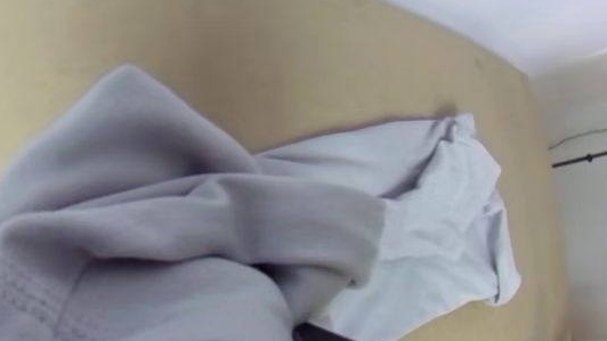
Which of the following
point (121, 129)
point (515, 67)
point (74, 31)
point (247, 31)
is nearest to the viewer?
point (121, 129)

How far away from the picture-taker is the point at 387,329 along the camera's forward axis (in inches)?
13.28

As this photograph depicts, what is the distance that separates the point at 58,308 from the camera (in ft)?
0.230

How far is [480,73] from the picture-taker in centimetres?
62.4

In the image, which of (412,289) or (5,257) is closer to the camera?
(5,257)

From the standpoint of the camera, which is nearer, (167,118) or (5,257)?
(5,257)

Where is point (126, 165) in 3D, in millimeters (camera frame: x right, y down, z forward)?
(-50, -2, 104)

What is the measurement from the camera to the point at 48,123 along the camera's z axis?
0.209 metres

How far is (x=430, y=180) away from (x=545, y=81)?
37.01 inches

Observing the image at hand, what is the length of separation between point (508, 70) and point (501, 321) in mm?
519

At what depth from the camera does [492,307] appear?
483mm

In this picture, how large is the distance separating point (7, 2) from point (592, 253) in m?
2.188

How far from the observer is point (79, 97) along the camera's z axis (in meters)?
0.226

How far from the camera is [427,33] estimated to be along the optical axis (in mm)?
532

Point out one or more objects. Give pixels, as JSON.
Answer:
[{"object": "shirt", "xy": [143, 241]}]

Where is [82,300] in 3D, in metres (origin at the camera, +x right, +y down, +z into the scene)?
(-0.048, 0.028, 0.074)

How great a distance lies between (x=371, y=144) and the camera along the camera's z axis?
375 mm

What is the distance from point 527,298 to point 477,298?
266 mm
